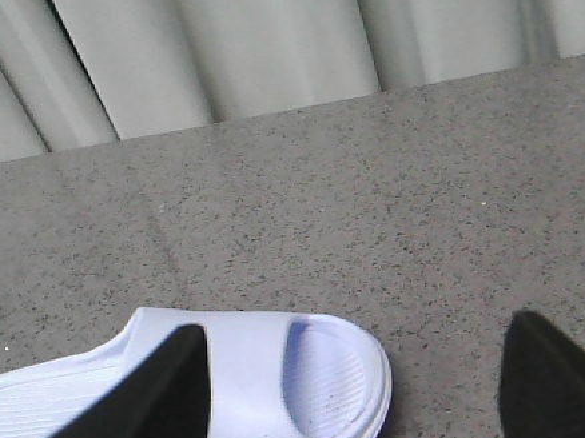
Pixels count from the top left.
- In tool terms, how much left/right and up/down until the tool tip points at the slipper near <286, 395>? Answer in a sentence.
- 3.1 cm left and 12.4 cm down should do it.
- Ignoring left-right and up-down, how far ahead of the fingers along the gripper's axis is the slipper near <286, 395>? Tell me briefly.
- Around 14.9 cm forward.
